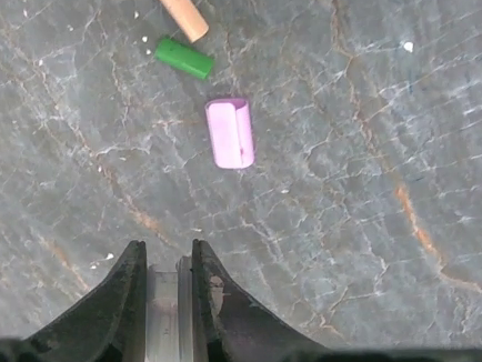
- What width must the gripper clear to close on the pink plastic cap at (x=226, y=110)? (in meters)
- It measures about 0.022 m.
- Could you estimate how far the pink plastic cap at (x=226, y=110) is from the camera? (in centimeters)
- Looks like 25.4 cm.
